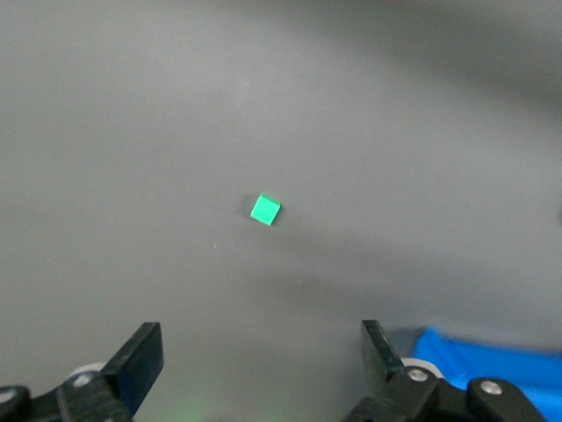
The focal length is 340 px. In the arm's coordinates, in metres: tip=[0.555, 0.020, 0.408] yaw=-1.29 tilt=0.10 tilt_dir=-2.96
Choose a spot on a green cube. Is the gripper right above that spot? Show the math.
Green cube: pixel (265, 209)
Spot straight below the gripper: (280, 204)
Offset right in the image: about -0.025 m
Offset up in the image: about -0.006 m
Image right, in the arm's axes = (cos(yaw), sin(yaw)) = (cos(-1.29), sin(-1.29)) = (0.277, -0.961)
Image up, in the arm's axes = (-sin(yaw), cos(yaw)) = (0.961, 0.277)
Move = offset right * image right + offset up * image up = -0.025 * (0.277, -0.961) + (-0.006) * (0.961, 0.277) = (-0.013, 0.022) m
Goal = tip + move = (0.555, 0.020) + (-0.013, 0.022) = (0.542, 0.042) m
Distance to move = sqrt((-0.013)^2 + 0.022^2) = 0.026 m
Lined up (within 0.02 m)? 0.026 >= 0.02, so no
